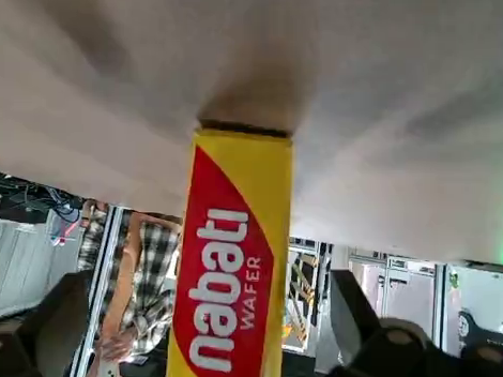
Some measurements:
the yellow box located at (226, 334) less than 2.3 inches from the end effector fingertips
Answer: yes
